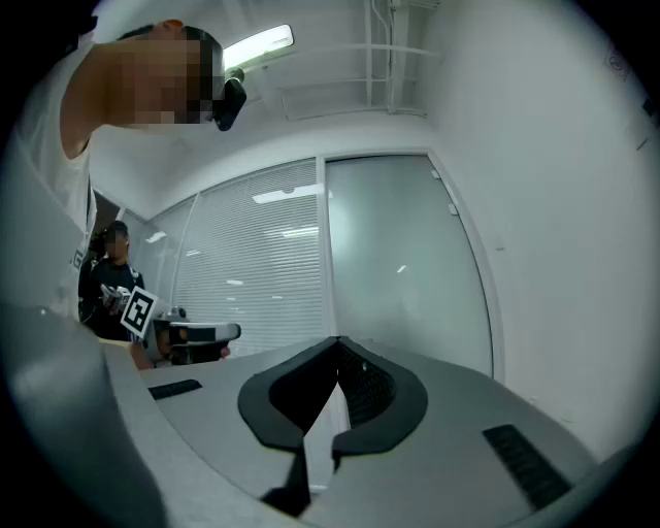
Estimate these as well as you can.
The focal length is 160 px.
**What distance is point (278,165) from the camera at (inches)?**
around 43.2 inches

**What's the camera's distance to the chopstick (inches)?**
I can't answer that: there isn't a chopstick in the photo.

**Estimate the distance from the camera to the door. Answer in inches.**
around 31.9 inches

